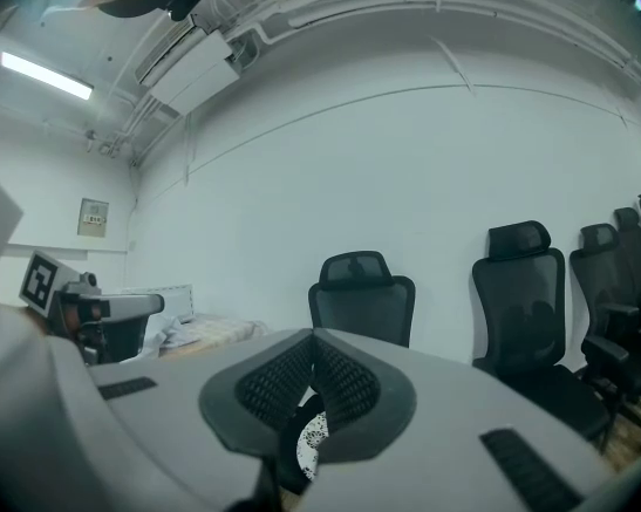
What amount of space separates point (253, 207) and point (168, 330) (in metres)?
0.90

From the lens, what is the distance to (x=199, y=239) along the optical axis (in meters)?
1.38

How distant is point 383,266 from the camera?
2.419 ft

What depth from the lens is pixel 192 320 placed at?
988 millimetres

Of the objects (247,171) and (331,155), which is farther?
(247,171)

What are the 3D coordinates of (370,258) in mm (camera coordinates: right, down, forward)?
(228, 12, 787)

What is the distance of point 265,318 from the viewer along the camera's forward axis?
1.12m

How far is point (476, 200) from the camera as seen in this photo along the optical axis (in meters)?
0.72

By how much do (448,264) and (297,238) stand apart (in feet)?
2.73

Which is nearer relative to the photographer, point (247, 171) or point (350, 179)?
point (350, 179)

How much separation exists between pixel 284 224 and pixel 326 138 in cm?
61.5

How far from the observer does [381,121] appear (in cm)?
87.9

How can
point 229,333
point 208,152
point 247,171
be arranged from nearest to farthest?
point 229,333, point 247,171, point 208,152

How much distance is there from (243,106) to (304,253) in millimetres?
1574

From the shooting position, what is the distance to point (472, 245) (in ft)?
2.39

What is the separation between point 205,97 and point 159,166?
1.32m

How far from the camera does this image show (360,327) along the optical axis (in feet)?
2.60

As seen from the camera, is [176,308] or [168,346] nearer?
[168,346]

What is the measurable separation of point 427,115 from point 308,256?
111.3cm

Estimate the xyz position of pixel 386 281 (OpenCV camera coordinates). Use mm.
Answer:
(291, 116, 760)

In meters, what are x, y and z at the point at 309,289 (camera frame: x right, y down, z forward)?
(-0.056, 0.181, 0.930)

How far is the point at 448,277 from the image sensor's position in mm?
771

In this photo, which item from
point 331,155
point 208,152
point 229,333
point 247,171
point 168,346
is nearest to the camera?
point 168,346
